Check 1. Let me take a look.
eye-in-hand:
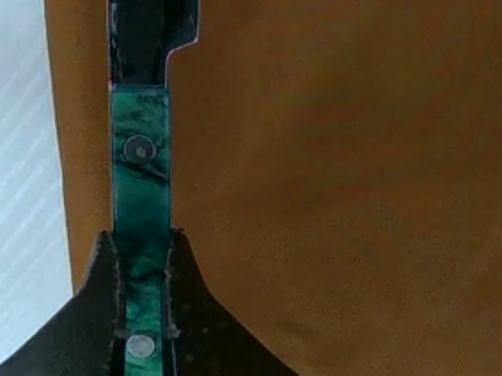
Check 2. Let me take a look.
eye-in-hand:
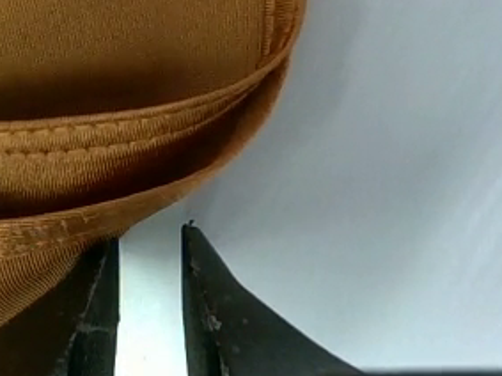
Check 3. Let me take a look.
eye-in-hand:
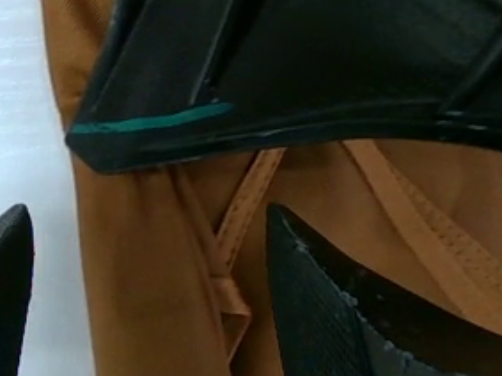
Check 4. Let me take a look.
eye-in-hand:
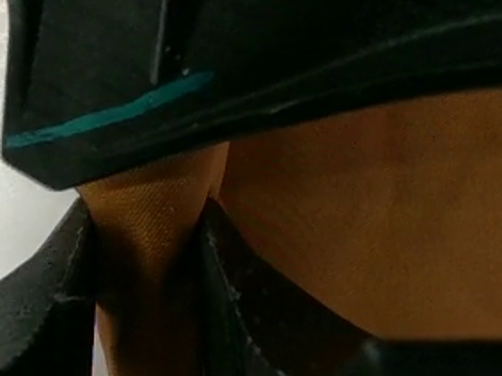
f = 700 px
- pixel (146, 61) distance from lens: 89 millimetres
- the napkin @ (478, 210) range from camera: 177 millimetres
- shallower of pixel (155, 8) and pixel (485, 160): Pixel (155, 8)
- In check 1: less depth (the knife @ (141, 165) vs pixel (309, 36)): The knife @ (141, 165)
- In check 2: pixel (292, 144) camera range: 143 millimetres
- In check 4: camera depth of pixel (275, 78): 84 millimetres
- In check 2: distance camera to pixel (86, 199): 137 millimetres
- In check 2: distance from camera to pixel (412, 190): 149 millimetres
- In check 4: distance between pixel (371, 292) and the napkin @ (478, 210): 33 millimetres
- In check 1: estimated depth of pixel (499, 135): 169 millimetres
